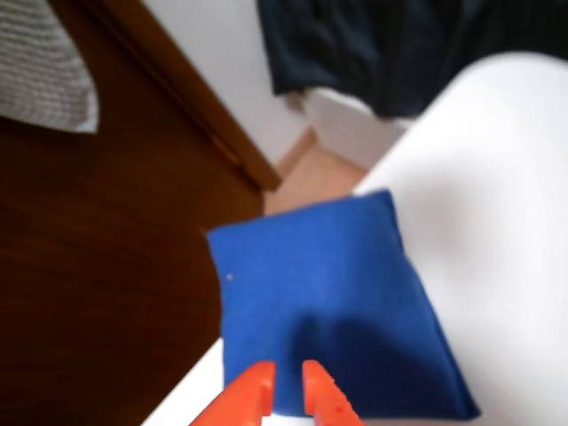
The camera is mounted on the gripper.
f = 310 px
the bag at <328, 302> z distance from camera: 0.136 m
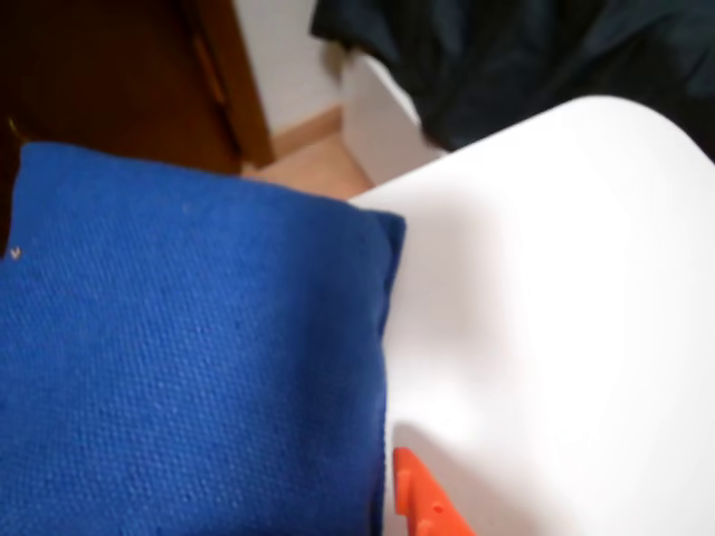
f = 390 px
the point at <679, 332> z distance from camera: 0.099 m
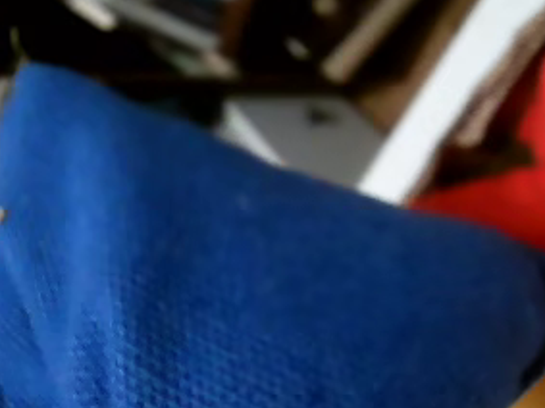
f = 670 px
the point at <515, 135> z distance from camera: 0.244 m
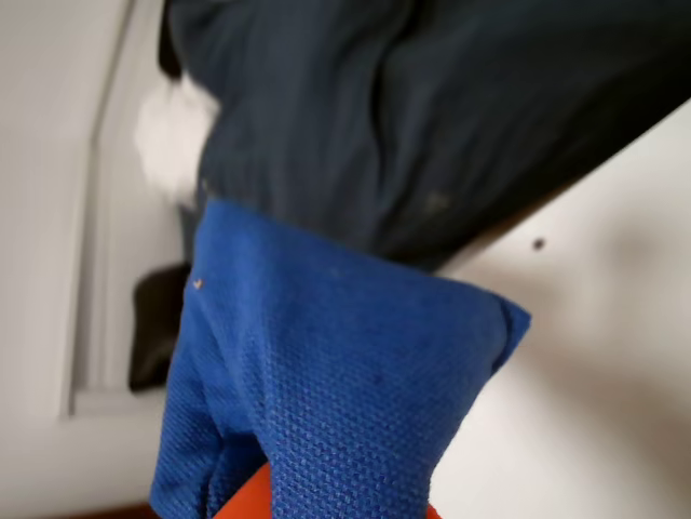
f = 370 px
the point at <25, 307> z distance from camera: 0.776 m
